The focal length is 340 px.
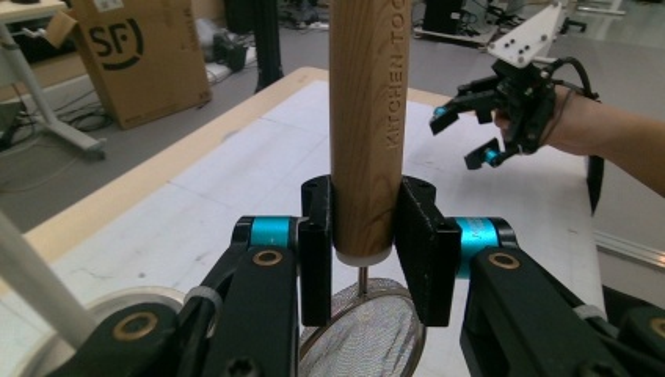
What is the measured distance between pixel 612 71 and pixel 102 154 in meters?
3.521

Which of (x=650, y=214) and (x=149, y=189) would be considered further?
(x=650, y=214)

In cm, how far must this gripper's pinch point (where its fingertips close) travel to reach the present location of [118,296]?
30.0

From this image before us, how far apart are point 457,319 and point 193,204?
0.317 metres

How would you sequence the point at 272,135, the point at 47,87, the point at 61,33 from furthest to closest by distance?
the point at 47,87
the point at 61,33
the point at 272,135

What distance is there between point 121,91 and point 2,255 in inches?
68.50

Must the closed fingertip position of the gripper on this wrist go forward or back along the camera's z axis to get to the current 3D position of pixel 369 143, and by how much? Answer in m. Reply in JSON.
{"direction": "back", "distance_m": 0.026}

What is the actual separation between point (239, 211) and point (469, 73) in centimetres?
262.8

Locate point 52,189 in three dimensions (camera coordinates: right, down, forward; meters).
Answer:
(-1.111, 0.002, 1.338)

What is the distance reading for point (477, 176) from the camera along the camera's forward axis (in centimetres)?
48.0

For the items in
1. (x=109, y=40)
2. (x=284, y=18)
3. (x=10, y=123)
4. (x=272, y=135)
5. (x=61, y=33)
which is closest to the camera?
(x=272, y=135)

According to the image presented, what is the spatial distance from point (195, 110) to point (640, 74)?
326.9 centimetres

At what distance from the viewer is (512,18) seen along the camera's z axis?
142.07 inches

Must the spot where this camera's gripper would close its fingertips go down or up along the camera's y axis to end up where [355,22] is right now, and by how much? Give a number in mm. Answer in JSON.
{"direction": "up", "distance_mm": 48}

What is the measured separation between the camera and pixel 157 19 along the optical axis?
63.11 inches

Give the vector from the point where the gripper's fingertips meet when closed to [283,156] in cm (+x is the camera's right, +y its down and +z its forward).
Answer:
(-8.2, -5.5, 38.7)

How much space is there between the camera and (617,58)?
9.467 ft

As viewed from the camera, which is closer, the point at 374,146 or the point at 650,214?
the point at 374,146

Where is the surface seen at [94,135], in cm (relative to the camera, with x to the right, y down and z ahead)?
(-116.5, -25.8, 165.4)

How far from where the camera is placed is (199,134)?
0.568 m

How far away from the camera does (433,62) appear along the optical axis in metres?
2.739

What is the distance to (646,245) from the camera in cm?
127.6

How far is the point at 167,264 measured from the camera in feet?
1.129

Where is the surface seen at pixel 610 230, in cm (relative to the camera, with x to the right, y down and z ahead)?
(110.4, 16.4, 134.0)

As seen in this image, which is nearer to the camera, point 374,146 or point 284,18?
point 374,146

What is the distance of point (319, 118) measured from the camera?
592 millimetres

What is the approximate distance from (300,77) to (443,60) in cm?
235.7
